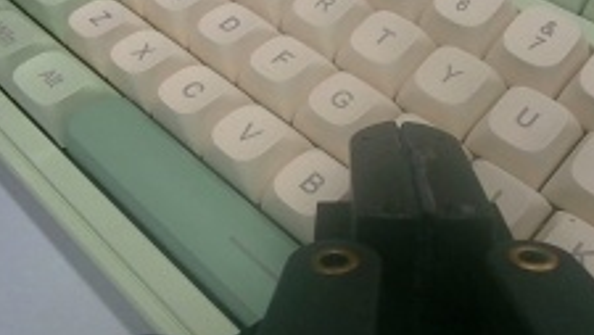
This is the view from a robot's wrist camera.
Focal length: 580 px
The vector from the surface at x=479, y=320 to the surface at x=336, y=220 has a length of 25 mm.
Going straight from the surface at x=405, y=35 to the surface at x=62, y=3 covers 89 mm.
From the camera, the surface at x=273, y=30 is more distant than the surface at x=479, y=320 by 63 mm.
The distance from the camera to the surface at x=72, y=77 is 141 mm.
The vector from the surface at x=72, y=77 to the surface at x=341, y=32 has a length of 64 mm.
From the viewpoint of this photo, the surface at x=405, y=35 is 128 mm away.
